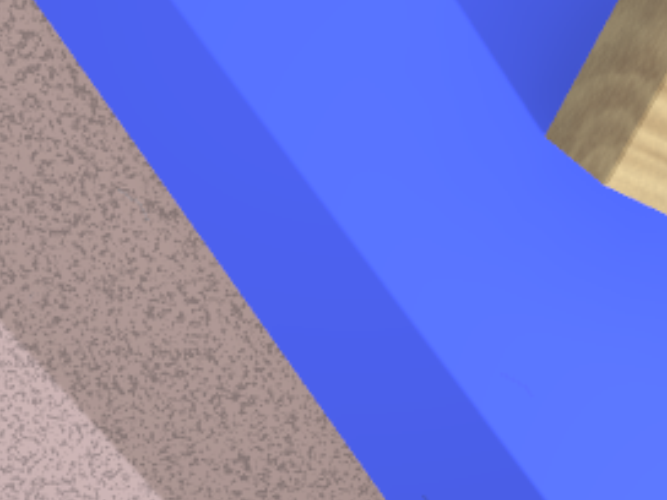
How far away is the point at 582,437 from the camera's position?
0.671ft

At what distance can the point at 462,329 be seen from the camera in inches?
7.78

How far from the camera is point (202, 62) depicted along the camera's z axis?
0.595ft

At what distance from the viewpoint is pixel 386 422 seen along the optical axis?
0.671ft

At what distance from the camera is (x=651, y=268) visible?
19.3 cm

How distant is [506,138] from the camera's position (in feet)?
0.61

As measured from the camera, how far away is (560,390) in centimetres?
20.1
